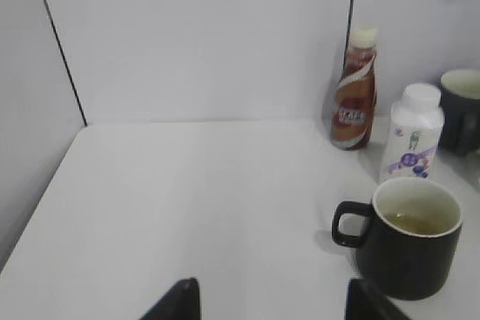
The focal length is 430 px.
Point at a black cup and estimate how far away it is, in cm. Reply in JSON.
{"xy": [416, 235], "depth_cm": 36.7}
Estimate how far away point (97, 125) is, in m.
0.669
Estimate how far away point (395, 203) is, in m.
0.440
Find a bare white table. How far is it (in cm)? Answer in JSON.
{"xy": [174, 200], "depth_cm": 53.1}
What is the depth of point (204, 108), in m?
0.655
